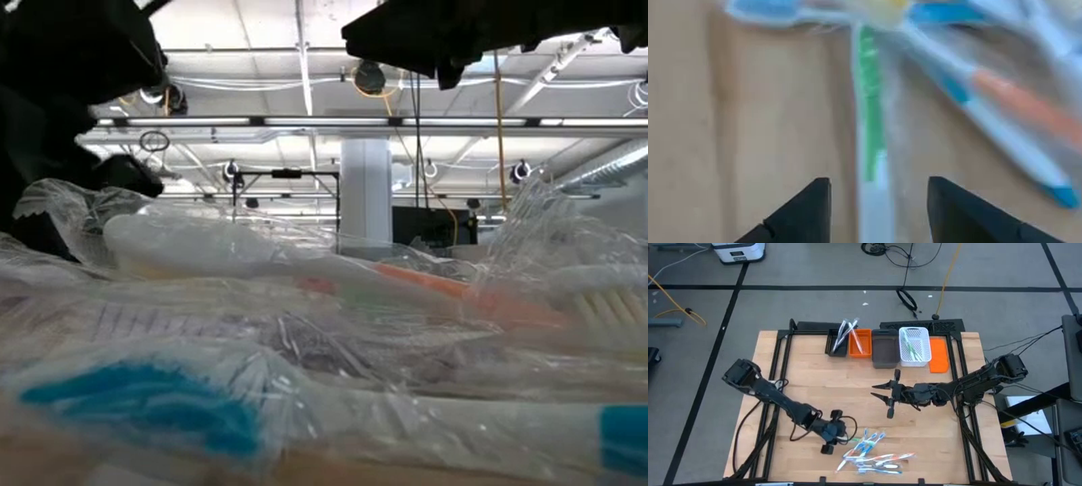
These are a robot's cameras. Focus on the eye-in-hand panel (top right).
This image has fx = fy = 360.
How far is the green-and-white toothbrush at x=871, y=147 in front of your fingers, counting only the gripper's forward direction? 3.1 centimetres
